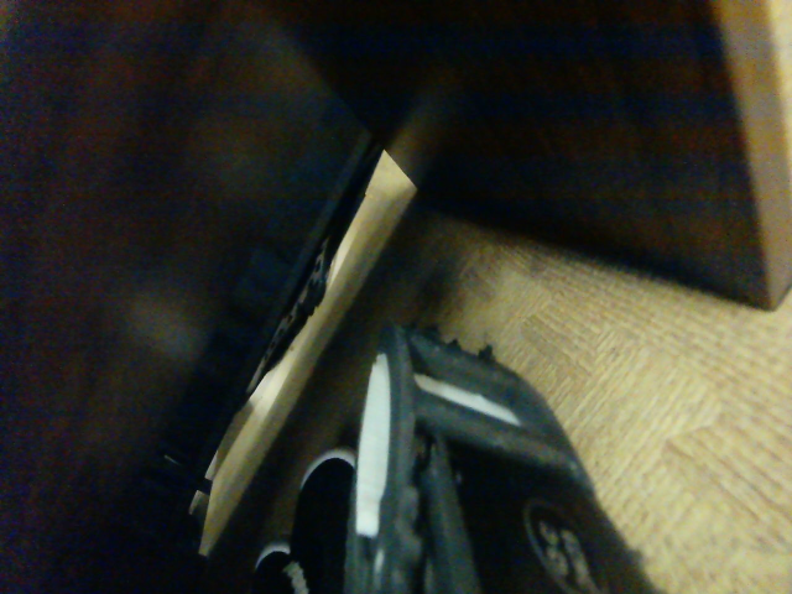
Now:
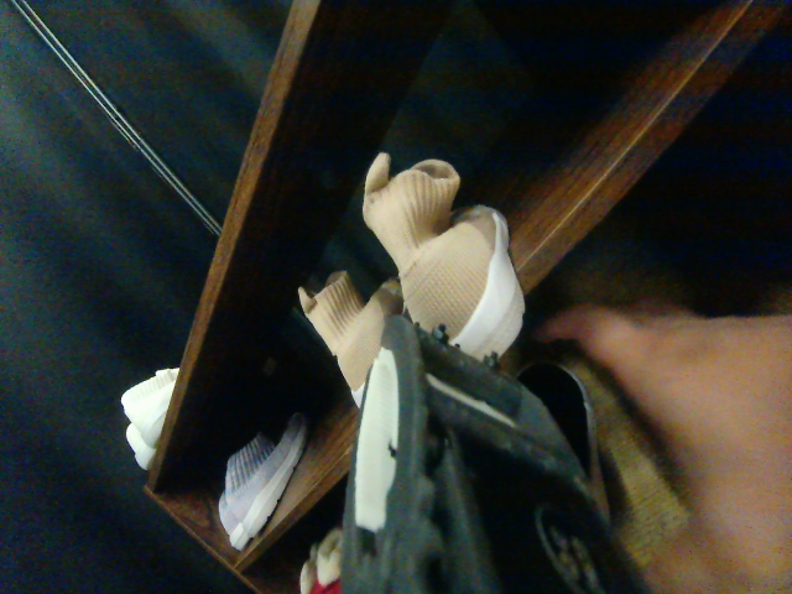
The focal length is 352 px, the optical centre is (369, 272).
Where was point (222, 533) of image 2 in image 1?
out of view
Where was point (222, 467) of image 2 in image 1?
out of view
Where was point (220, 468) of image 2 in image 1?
out of view
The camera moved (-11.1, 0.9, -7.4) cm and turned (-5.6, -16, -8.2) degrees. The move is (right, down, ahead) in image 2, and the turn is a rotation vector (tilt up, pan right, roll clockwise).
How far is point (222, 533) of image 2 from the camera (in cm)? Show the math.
Match in image 1: out of view, so can't triangulate
Depth by eye ≈ 32.7 cm
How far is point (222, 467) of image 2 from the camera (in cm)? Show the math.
Match in image 1: out of view, so can't triangulate
Depth by eye ≈ 36.0 cm
